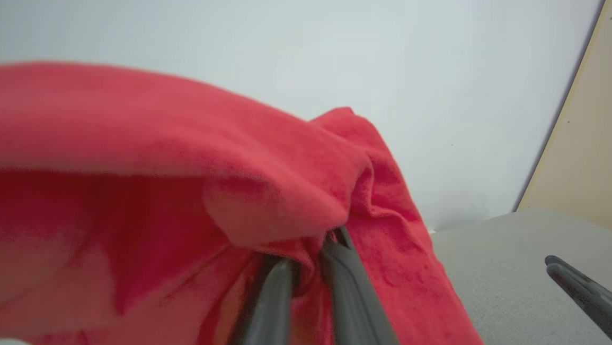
From the camera, how far is the surface at [335, 71], in cm? Just the number.
Answer: 63.9
How far away does the surface at [534, 115] sit from the point where this was shot, in cm? Just the number.
Answer: 116.0
What's the camera's distance to the surface at [499, 186], in cm? Just the number.
Answer: 122.4
Please report the distance between the lens and the surface at [463, 163]. Report lengths in cm. Just the number.
Answer: 102.1
